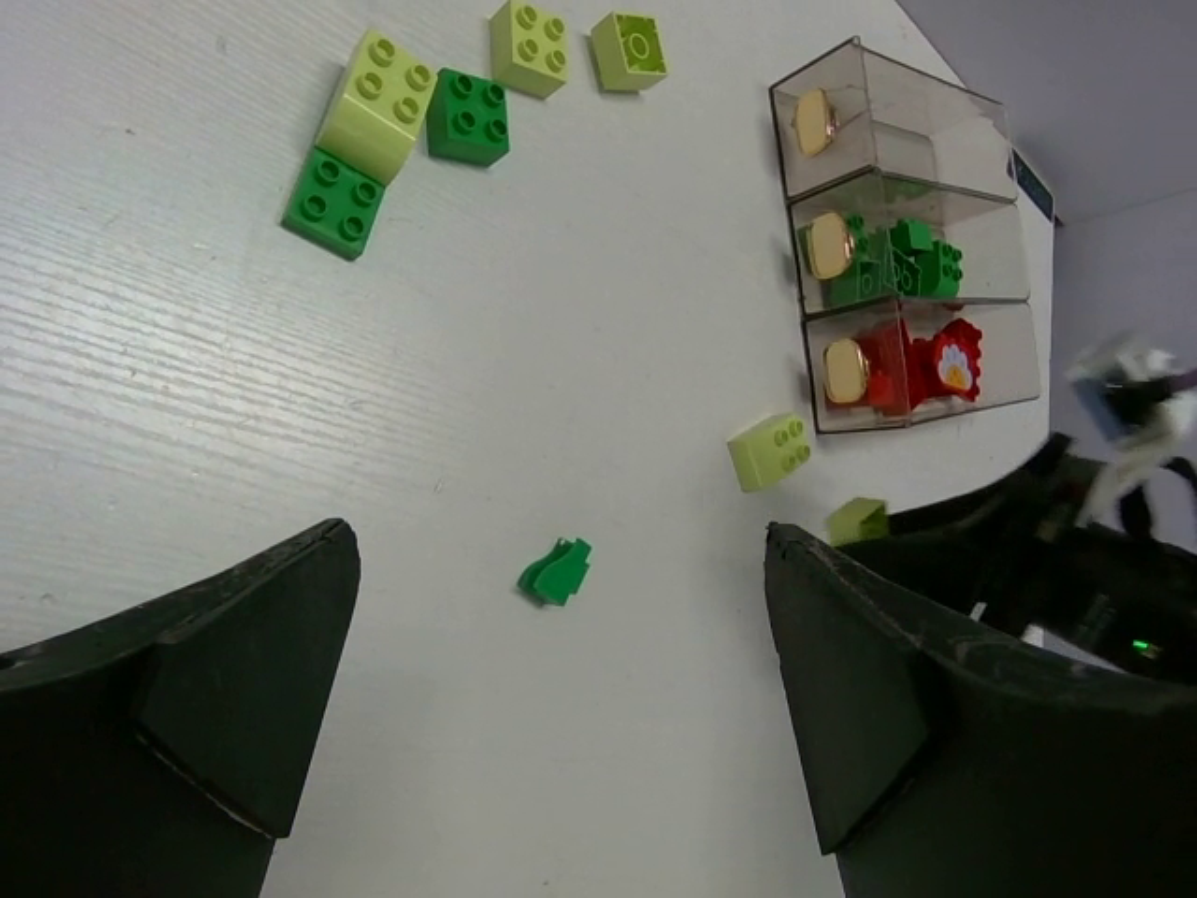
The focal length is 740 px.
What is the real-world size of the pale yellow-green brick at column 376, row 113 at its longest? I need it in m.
0.05

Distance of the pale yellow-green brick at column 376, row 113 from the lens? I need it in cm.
28

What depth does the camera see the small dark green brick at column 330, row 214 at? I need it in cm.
29

